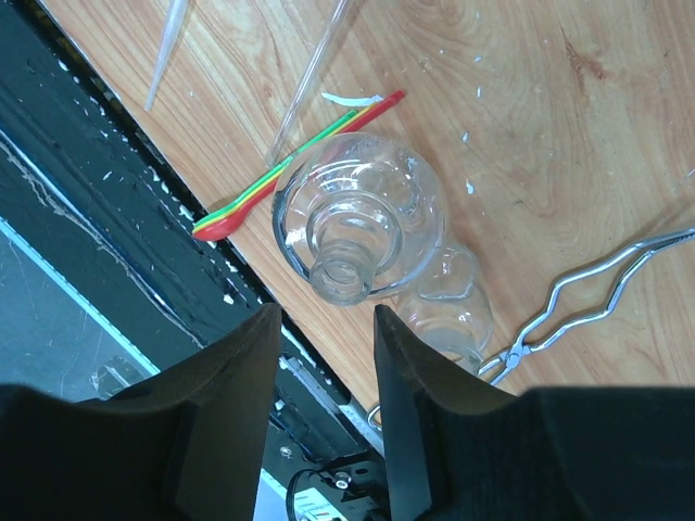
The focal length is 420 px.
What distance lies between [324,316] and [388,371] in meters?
0.17

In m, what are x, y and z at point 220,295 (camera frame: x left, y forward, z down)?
(0.082, 0.282, 0.025)

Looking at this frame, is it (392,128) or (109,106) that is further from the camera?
(109,106)

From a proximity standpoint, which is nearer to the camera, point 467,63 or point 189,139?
point 467,63

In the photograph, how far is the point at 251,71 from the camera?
0.671 ft

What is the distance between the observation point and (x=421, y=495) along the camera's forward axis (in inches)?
2.67

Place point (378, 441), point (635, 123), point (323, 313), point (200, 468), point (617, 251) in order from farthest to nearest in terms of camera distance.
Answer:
point (378, 441) → point (323, 313) → point (617, 251) → point (635, 123) → point (200, 468)

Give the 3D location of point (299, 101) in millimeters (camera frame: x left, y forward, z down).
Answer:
(22, 208, -77)

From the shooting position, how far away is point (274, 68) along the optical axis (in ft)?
0.66

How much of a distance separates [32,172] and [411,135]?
8.98 inches

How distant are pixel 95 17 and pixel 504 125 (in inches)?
8.07

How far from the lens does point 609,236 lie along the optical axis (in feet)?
0.70

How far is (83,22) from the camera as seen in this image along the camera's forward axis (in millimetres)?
206

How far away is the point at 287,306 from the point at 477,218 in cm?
13.1

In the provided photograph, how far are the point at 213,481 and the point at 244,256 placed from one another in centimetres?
19.5

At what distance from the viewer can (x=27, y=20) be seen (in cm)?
21.3

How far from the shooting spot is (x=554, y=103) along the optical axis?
0.620 feet

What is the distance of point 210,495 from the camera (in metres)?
0.07

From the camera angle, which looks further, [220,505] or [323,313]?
[323,313]

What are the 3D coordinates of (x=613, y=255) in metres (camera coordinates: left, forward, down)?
(-0.140, 0.218, -0.001)

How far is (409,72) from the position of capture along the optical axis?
19.3cm

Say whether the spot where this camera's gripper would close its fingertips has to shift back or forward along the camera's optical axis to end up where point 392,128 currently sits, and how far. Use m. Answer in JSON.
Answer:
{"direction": "forward", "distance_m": 0.058}

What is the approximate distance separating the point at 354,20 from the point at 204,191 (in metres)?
0.12

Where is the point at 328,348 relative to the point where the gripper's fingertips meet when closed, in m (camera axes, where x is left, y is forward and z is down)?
(0.004, 0.139, 0.043)

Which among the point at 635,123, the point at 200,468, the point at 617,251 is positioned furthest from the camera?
the point at 617,251

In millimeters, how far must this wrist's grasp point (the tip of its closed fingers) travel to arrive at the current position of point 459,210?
109

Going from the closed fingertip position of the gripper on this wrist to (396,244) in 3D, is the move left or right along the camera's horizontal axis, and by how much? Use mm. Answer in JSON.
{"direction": "right", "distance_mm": 28}
